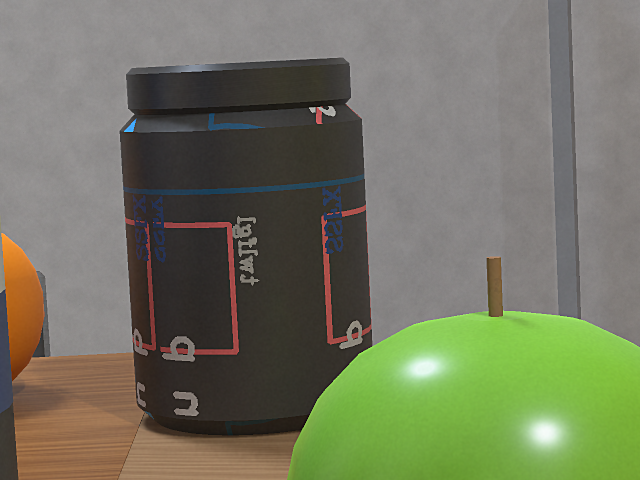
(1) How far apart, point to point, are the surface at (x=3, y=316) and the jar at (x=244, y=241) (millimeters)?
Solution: 138 mm.
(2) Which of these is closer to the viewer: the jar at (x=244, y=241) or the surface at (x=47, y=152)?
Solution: The jar at (x=244, y=241).
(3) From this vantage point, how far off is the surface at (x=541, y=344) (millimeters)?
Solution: 272 mm.
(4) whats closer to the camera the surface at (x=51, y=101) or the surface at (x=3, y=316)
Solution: The surface at (x=3, y=316).
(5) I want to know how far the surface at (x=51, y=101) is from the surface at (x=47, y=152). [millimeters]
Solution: 118 mm.
